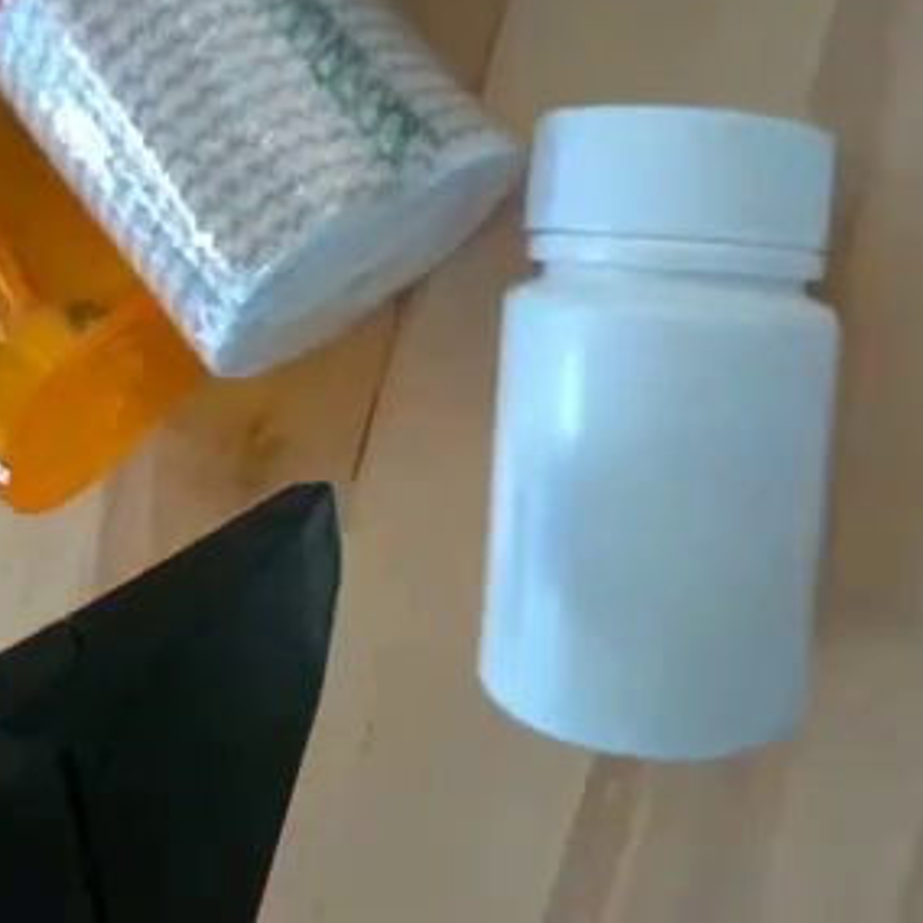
Is the small white pill bottle near (667,368) narrow enough for a 1.5 centimetres grip? -> No
Which direction must the small white pill bottle near (667,368) be moved, horizontally, to be centred in the photograph? -> Left
